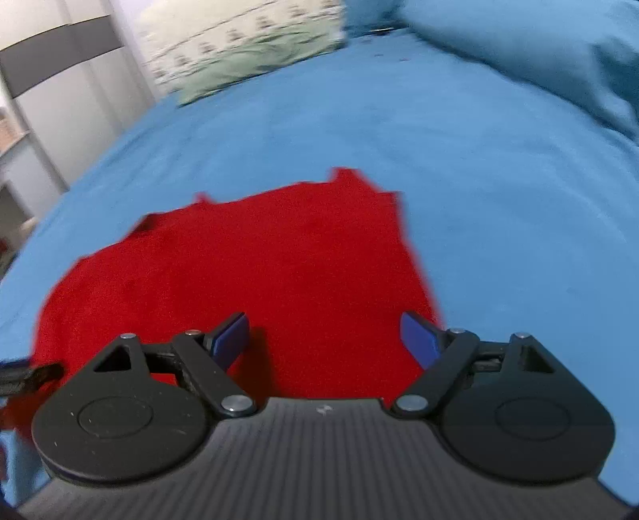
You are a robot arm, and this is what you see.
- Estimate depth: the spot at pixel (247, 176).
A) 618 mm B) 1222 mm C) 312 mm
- C) 312 mm
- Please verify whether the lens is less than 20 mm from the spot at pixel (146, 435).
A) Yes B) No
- B) No
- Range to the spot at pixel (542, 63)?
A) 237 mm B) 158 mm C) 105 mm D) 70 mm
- A) 237 mm
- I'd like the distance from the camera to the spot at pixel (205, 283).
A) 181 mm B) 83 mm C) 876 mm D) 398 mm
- A) 181 mm
